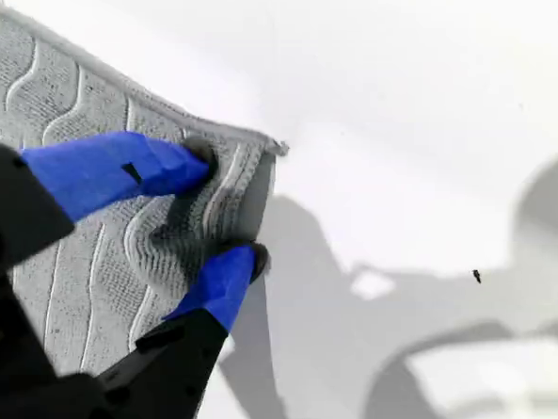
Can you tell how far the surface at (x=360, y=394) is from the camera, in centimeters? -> It's 13.2 centimeters away.
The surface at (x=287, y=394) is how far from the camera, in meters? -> About 0.144 meters.
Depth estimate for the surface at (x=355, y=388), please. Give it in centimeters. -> It's 13.3 centimeters away.
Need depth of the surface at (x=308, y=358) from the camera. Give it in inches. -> About 5.5 inches.
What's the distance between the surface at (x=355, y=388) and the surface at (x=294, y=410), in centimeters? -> Estimated: 2.5 centimeters.
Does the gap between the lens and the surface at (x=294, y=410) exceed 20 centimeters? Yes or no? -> no
